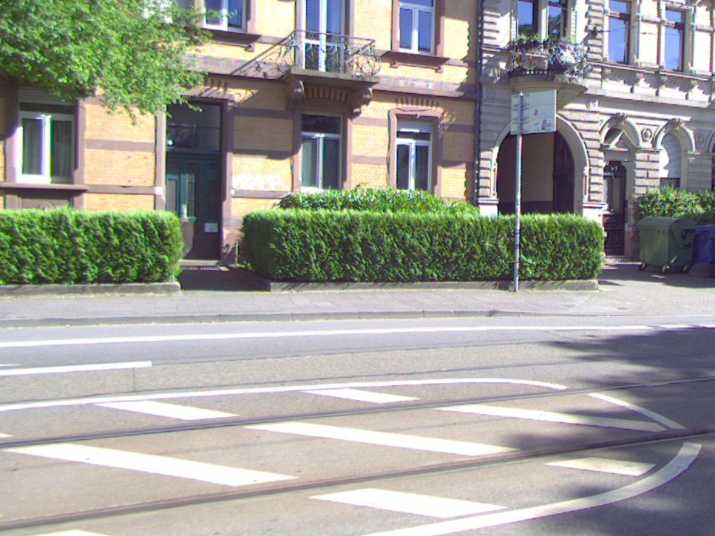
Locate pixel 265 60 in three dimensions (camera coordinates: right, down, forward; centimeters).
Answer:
(-220, -488, 1801)

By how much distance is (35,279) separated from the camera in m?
12.2

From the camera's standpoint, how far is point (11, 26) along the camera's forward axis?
34.3 ft

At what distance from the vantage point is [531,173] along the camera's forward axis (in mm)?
24043

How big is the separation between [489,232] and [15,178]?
10405 millimetres

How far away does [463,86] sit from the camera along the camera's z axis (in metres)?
19.6

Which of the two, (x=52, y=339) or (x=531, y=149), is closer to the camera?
(x=52, y=339)

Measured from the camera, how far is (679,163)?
73.5 feet

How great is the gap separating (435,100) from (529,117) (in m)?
6.22

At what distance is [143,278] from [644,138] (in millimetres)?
16020

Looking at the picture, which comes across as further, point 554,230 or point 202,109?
point 202,109

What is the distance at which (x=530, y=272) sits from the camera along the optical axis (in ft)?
46.9

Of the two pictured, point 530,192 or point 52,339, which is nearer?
point 52,339

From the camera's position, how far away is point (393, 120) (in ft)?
63.5

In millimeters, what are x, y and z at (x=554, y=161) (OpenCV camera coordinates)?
(6185, -3208, 22192)

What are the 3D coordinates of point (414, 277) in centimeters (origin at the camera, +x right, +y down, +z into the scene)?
(109, 17, 1365)

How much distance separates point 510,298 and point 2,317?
739cm

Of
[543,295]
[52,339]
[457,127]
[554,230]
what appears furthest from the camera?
[457,127]

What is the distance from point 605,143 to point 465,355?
1590cm

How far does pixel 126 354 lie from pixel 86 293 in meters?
4.63

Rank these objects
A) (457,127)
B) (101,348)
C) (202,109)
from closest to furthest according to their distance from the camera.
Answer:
(101,348) → (457,127) → (202,109)

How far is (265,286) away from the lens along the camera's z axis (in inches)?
511

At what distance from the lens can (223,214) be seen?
17938 millimetres
